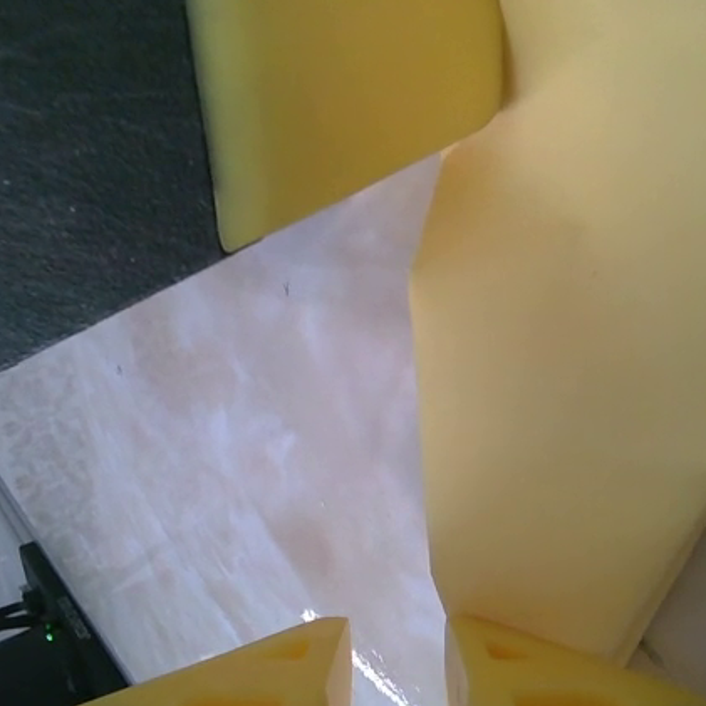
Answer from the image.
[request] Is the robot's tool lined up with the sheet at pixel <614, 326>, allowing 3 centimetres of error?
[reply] nope
